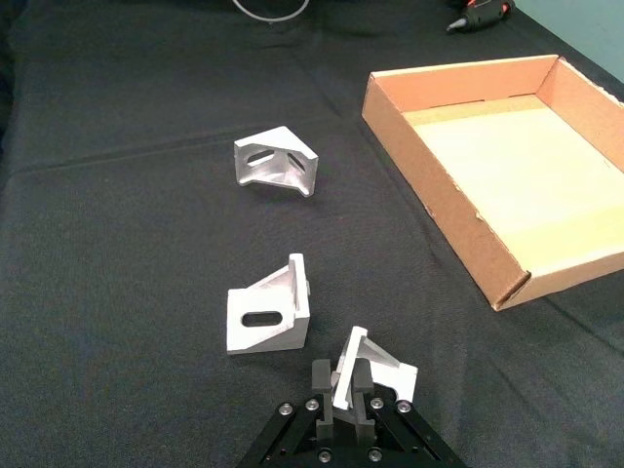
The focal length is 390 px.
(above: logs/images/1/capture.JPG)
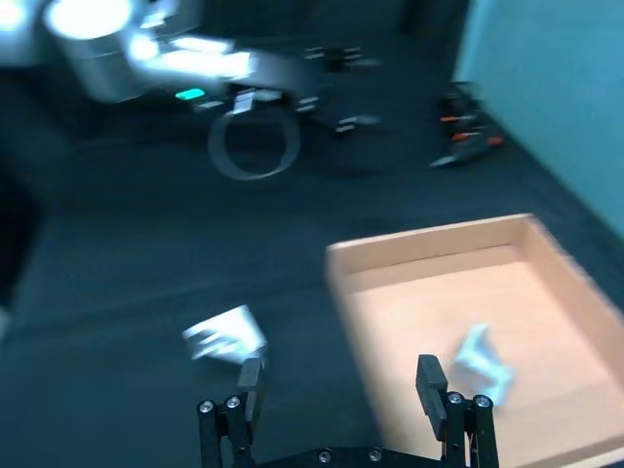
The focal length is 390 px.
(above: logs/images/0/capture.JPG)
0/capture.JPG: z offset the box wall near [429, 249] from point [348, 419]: 4 inches
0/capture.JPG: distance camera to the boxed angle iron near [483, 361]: 12 inches
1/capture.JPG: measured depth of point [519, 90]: 15 inches
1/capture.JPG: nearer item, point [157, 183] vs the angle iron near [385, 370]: the angle iron near [385, 370]
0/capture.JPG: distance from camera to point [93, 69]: 13 inches
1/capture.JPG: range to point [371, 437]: 5 inches
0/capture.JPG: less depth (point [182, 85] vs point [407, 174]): point [182, 85]
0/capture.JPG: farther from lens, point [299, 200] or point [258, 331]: point [299, 200]
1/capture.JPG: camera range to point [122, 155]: 11 inches
